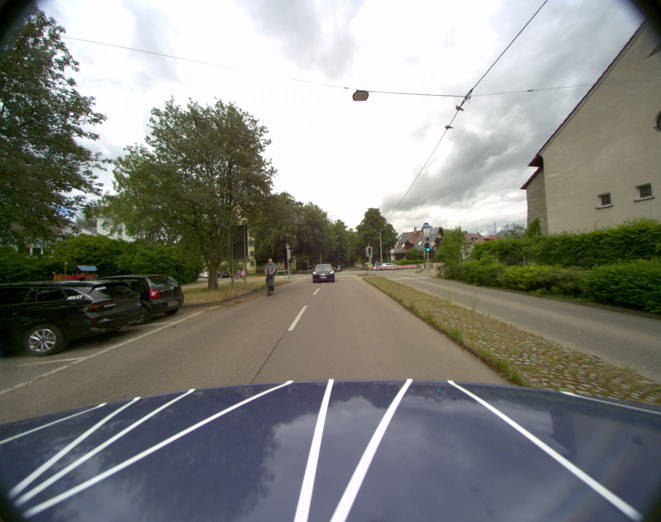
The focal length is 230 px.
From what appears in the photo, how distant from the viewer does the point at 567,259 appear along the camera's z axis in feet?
37.7

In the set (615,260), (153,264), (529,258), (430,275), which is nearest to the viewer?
(615,260)

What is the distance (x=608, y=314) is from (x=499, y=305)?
8.24 feet

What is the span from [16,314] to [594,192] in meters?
26.7

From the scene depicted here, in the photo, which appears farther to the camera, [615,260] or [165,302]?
[615,260]

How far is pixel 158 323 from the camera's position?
7.42m

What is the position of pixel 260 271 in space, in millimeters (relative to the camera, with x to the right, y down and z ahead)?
(-18780, 2082, 61120)

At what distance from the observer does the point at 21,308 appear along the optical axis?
4485mm

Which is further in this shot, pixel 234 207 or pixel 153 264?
pixel 153 264

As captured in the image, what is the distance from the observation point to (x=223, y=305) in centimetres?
982

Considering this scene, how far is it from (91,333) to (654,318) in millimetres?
12491

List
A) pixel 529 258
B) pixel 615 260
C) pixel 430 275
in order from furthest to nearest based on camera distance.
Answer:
pixel 430 275 > pixel 529 258 > pixel 615 260

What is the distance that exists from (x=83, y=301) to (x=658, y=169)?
25543 millimetres

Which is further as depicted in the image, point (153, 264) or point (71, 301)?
point (153, 264)

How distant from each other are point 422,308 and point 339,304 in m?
3.11

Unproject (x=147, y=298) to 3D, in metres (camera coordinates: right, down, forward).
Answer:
(-5.23, 1.00, 6.59)

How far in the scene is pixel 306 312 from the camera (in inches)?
305

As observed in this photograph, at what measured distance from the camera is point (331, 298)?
35.5 ft

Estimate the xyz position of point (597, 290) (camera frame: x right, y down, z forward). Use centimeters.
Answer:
(768, 77, 670)

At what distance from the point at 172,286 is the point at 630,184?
24.9 m

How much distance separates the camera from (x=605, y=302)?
259 inches

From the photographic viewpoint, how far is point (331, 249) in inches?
2357

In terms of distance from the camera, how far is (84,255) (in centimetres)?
2310
